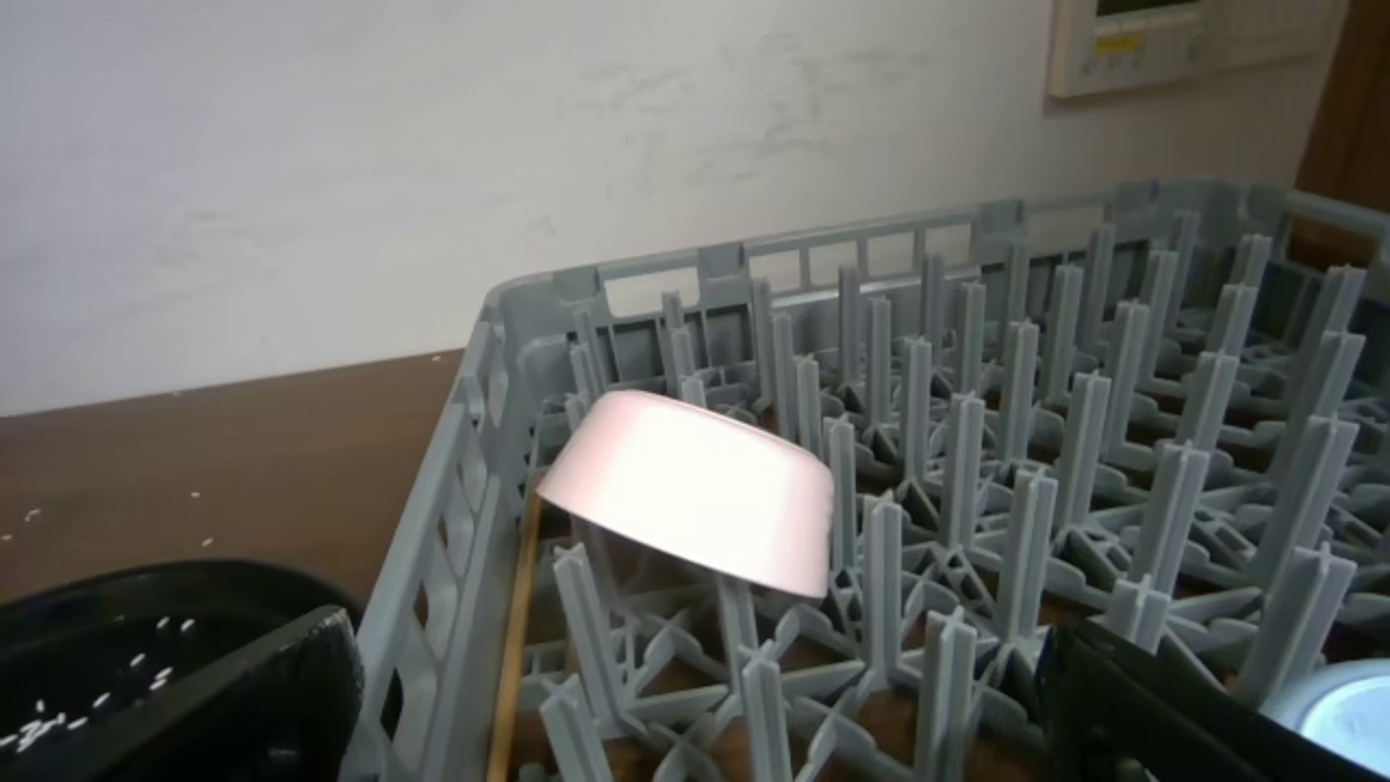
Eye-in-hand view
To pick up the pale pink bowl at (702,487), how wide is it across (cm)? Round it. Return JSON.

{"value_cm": 5}

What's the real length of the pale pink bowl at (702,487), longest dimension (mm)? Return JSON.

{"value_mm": 100}

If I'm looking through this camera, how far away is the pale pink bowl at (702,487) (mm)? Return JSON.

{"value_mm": 235}

